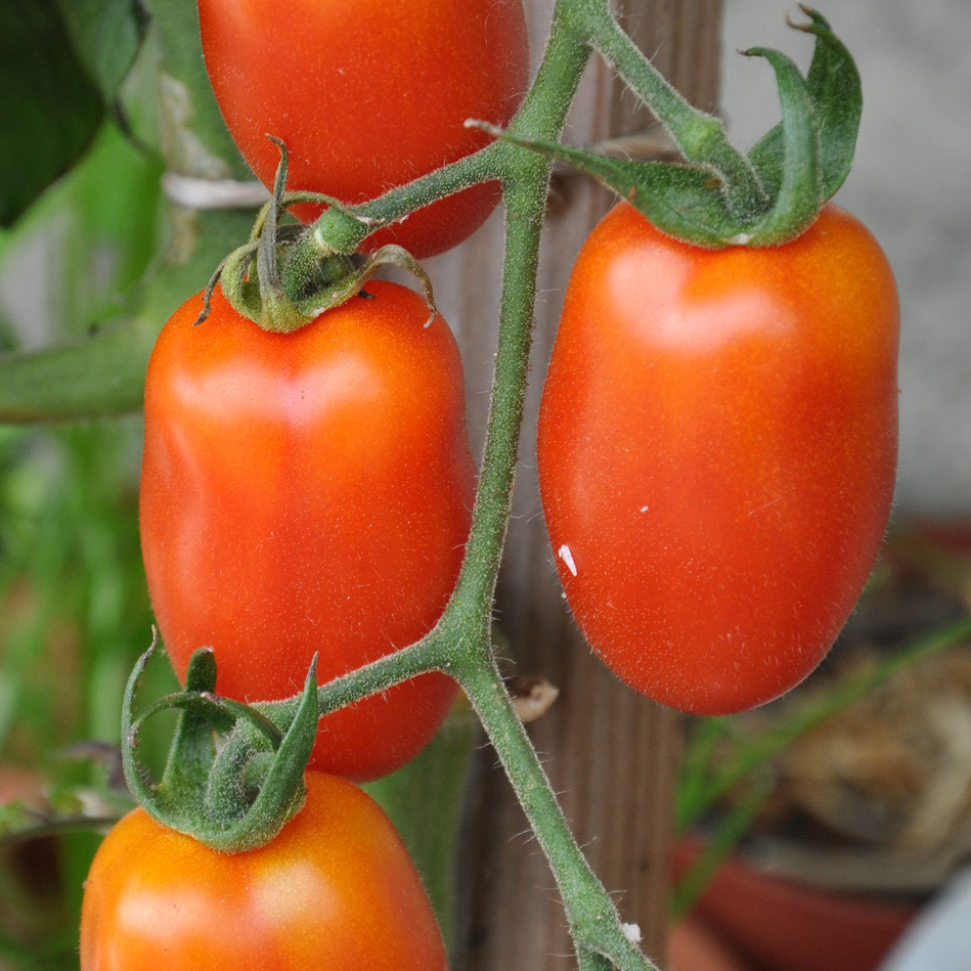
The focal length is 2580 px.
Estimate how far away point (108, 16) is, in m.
0.465
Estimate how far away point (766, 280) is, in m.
0.317
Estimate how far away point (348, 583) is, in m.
0.354
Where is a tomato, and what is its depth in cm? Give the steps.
Location: (720, 453)
Opposite edges: (691, 710), (743, 249)
Apparent size = √((743 - 691)² + (710 - 249)²) = 464 px
Real size ≈ 5.9 cm
Depth = focal length · real size / apparent size = 2580 · 5.9 / 464 = 32.8 cm
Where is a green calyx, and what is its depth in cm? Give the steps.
Location: (734, 176)
Opposite edges: (484, 128), (856, 120)
Apparent size = √((856 - 484)² + (128 - 120)²) = 372 px
Real size ≈ 4.6 cm
Depth = focal length · real size / apparent size = 2580 · 4.6 / 372 = 31.9 cm
